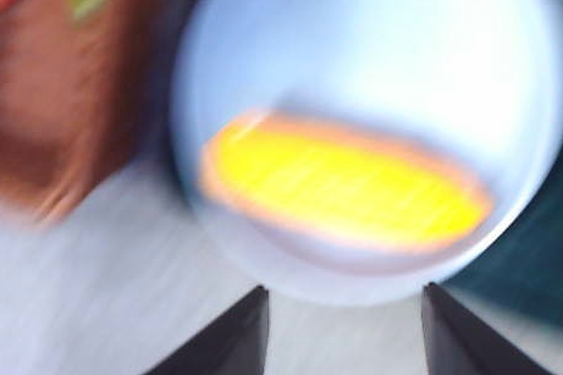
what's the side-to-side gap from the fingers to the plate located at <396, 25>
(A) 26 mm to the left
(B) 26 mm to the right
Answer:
B
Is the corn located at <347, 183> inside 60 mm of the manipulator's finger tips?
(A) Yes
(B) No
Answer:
B
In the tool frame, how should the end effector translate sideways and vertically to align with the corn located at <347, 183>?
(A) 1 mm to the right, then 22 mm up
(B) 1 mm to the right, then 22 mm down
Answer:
B
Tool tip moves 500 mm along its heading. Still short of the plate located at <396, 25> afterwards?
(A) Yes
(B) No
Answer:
B
